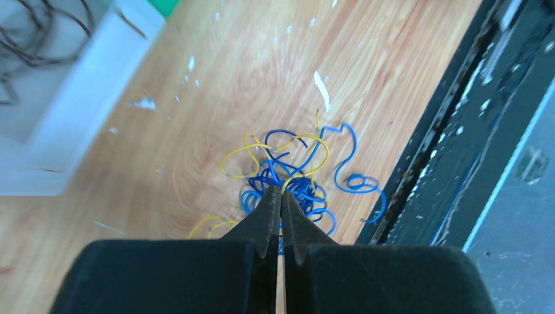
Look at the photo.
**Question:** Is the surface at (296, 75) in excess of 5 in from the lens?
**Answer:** yes

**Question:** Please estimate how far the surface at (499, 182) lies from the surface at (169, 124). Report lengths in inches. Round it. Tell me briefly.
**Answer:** Around 15 in.

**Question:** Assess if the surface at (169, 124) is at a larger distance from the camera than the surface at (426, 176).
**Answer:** no

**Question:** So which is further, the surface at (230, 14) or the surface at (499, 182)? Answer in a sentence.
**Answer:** The surface at (499, 182) is the farther one.

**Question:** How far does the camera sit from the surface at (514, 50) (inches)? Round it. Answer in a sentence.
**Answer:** Its depth is about 12 in.

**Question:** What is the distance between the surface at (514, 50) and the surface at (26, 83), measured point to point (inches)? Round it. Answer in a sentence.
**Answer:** The distance is about 17 in.

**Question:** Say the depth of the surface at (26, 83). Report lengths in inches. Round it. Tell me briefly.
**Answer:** 6 in from the camera.

